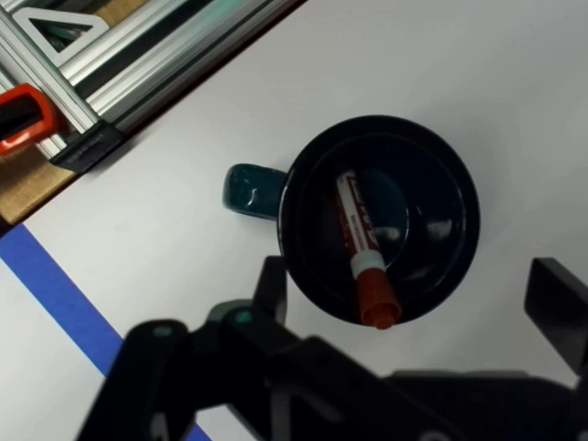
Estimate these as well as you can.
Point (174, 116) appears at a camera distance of 30.5 cm.
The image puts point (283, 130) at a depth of 30.8 cm.
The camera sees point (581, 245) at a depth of 31.8 cm.
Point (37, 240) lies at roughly 29.8 cm from the camera.
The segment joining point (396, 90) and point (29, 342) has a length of 29.4 cm.
